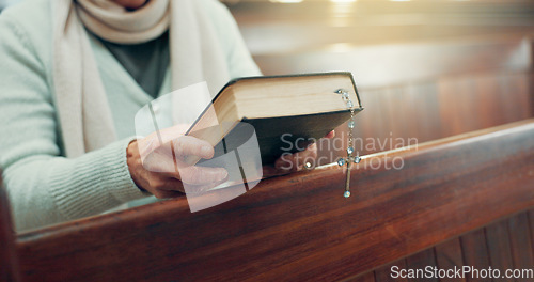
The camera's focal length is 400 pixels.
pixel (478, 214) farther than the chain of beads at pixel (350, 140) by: 0.10 meters
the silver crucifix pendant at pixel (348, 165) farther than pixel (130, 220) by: 0.10 meters
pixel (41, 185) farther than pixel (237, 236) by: 0.14 meters
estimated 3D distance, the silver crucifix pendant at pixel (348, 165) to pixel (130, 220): 0.24 meters
